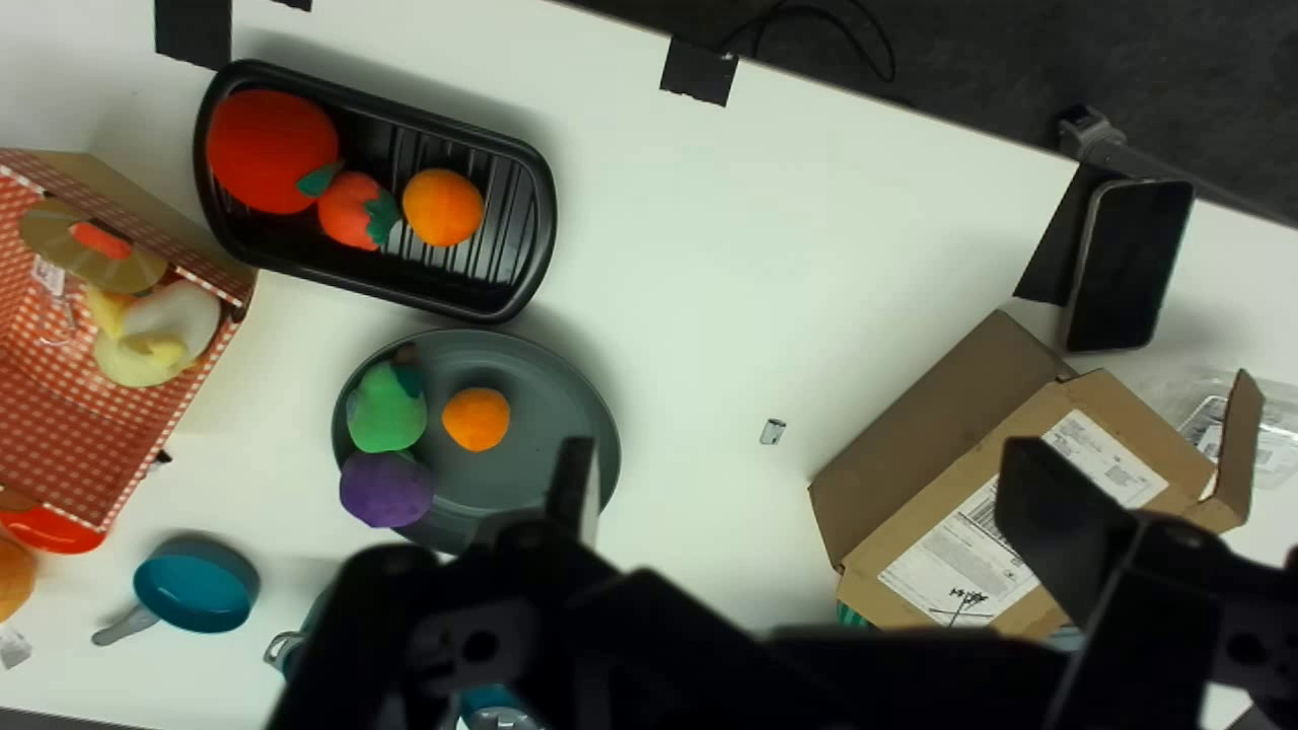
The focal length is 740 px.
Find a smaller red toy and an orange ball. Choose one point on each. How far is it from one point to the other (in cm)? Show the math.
Smaller red toy: pixel (350, 209), depth ≈ 53.5 cm
Orange ball: pixel (444, 206), depth ≈ 54.3 cm
Offset across the image ≈ 6.6 cm
Depth offset = 54.3 − 53.5 = 0.8 cm
Straight-line distance = √(offset across the image² + depth offset²) = √(6.6² + 0.8²) = 6.6 cm
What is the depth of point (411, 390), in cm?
62.7
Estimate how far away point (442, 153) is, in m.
0.55
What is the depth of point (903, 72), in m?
1.39
